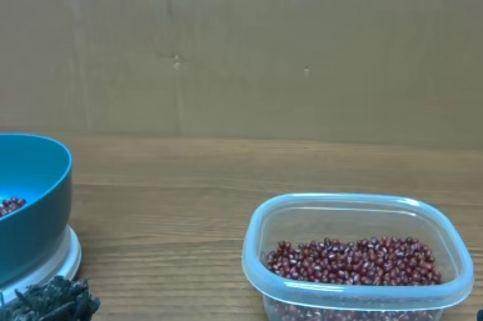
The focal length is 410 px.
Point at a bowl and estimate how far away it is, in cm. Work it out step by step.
Location: (323, 315)
Edge pixels: (244, 271), (472, 271)
Apparent size = 472 - 244 = 228 px
Real size ~ 15.0 cm
Depth = focal length * real size / apparent size = 410 * 15.0 / 228 = 27.0 cm
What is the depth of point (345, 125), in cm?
62.4
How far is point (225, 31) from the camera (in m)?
0.573
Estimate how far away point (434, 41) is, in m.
0.568
